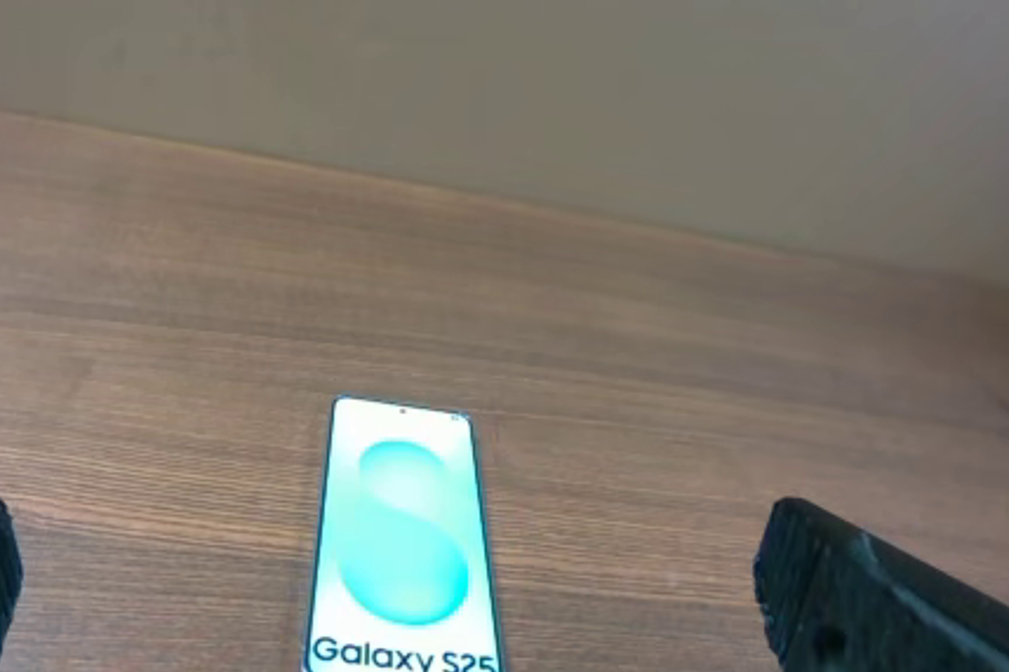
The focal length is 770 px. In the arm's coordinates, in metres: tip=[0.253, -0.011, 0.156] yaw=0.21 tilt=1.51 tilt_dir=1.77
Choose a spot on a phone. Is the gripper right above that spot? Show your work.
Phone: pixel (403, 546)
Where the gripper would land: below the picture
Gap right in the picture: about 0.040 m
Gap up in the picture: about 0.141 m
Picture right, in the arm's axes = (cos(yaw), sin(yaw)) = (cos(0.21), sin(0.21)) = (0.978, 0.208)
Picture up, in the arm's axes = (-sin(yaw), cos(yaw)) = (-0.208, 0.978)
Move = gap right * picture right + gap up * picture up = 0.040 * (0.978, 0.208) + 0.141 * (-0.208, 0.978) = (0.010, 0.146) m
New position = tip + move = (0.253, -0.011) + (0.010, 0.146) = (0.263, 0.135) m
Distance to move = sqrt(0.010^2 + 0.146^2) = 0.146 m
Lined up (within 0.02 m)? 0.146 >= 0.02, so no
